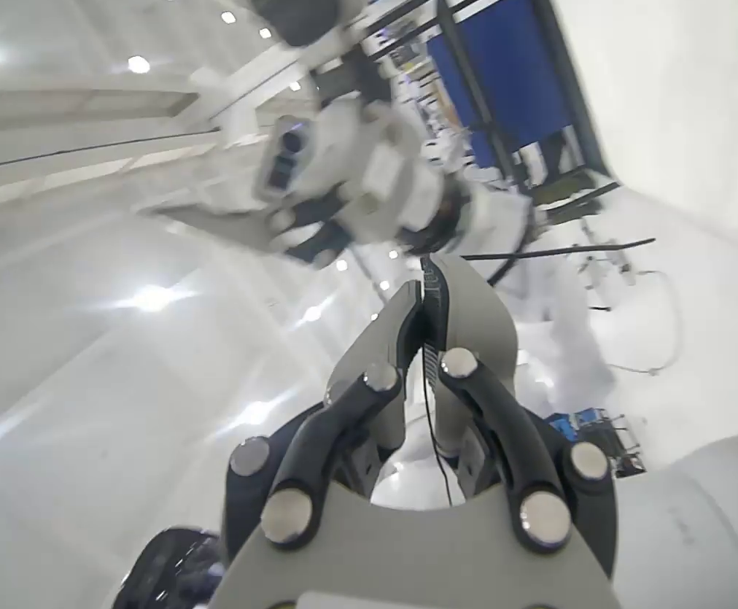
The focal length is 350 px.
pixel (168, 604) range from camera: 0.43 m
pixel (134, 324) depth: 3.59 m
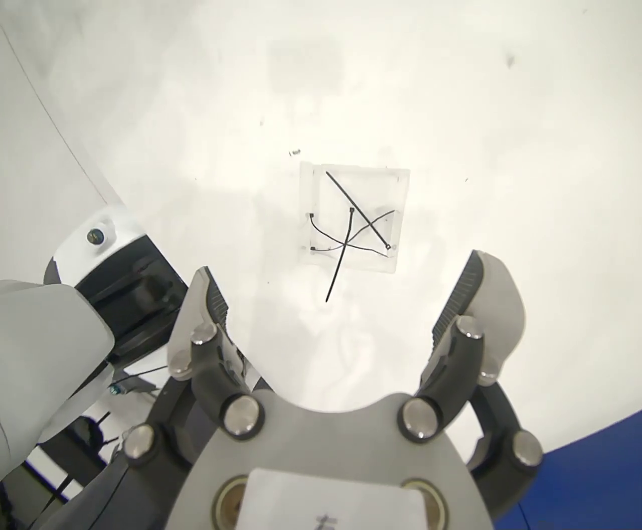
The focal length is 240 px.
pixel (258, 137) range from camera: 0.24 m
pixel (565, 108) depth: 0.20 m
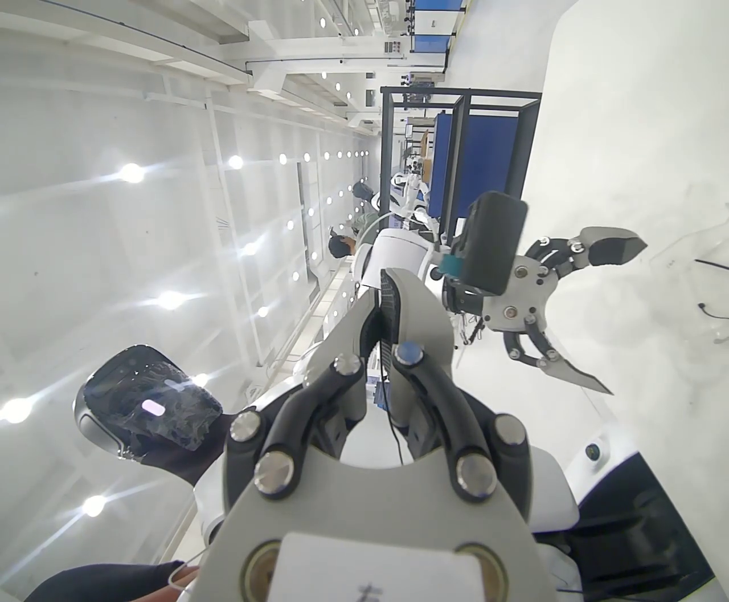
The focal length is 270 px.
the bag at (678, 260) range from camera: 0.28 m
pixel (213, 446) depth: 0.47 m
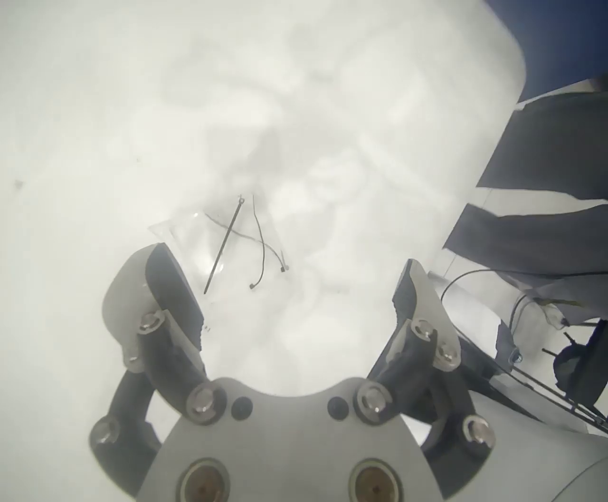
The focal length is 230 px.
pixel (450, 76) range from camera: 0.25 m
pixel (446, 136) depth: 0.26 m
